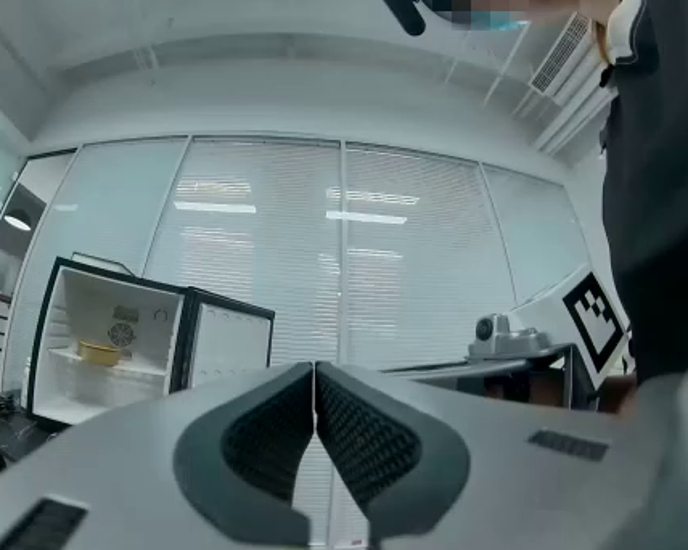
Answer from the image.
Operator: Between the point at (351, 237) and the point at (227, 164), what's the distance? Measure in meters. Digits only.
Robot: 0.93
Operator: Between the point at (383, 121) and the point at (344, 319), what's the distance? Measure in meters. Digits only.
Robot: 1.48
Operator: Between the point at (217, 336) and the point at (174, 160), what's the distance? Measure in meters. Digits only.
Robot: 1.36
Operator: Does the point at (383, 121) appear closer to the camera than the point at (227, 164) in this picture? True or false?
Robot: False
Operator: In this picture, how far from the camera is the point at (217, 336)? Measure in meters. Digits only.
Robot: 0.67
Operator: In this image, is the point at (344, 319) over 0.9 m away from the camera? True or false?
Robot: True
